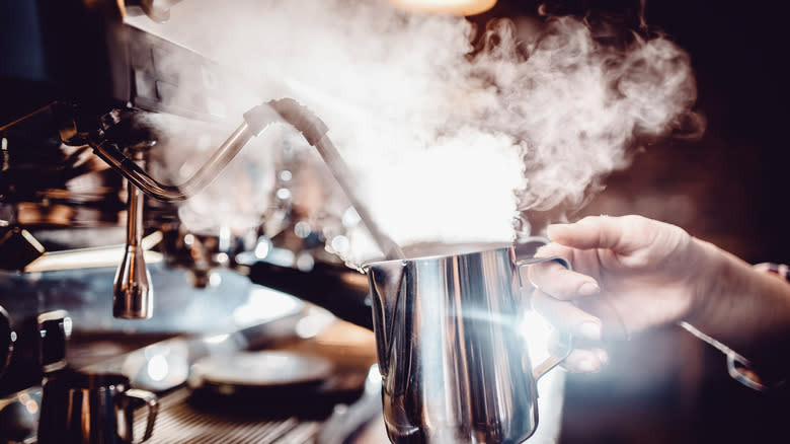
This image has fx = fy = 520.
(1) Give the depth of the steam wand located at column 237, row 144 relative to the camera. A rough figure will do.
Solution: 29 cm
